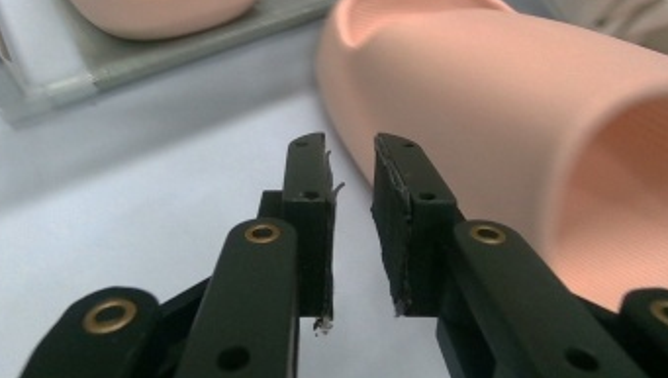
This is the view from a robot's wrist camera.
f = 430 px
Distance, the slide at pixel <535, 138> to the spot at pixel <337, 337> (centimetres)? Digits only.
8.7
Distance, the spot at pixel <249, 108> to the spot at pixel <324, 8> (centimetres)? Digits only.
7.5
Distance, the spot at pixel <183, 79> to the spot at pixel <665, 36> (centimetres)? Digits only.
19.2
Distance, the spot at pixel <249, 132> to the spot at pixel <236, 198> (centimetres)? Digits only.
3.2
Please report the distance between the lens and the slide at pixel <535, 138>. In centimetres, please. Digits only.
10.4
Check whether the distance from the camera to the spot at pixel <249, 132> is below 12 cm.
no
